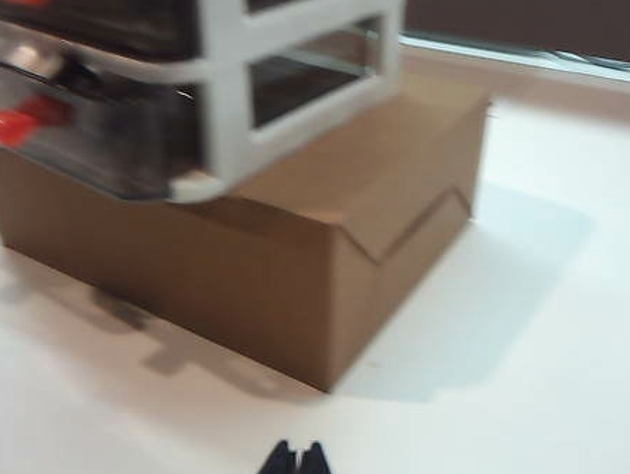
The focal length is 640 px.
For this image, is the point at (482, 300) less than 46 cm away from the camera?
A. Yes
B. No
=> A
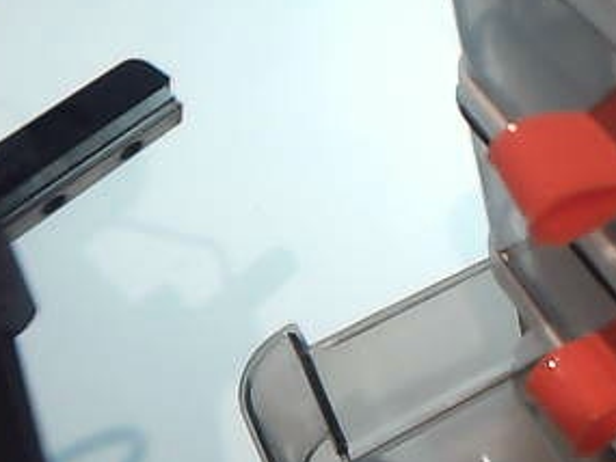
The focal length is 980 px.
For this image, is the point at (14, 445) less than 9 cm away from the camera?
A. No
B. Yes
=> A
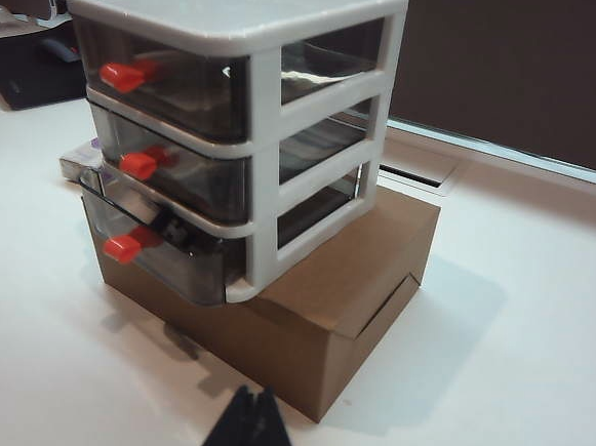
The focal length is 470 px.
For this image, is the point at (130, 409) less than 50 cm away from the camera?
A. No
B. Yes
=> B
